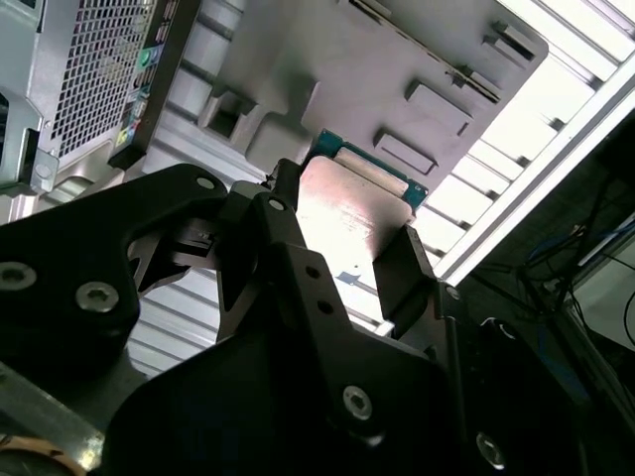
[request] Camera-wise, pixel <176, 389> or pixel <253, 301>, which is closer?
[reply] Pixel <176, 389> is the nearer one.
[request] Find the depth of pixel <376, 189>.
[reply] Depth: 143 millimeters.
[request] How do pixel <384, 274> and pixel <549, 39> compare, which is closer to the camera?
[reply] Pixel <384, 274>, it seems.
[request] From where this photo was taken, how far away is pixel <390, 38>?
[reply] The depth is 303 millimeters.
[request] What's the as-the-crow-flies distance from pixel <253, 301> to pixel <384, 274>?
[reply] About 71 millimeters.
[request] Find the depth of pixel <479, 28>.
[reply] 295 millimeters or so.
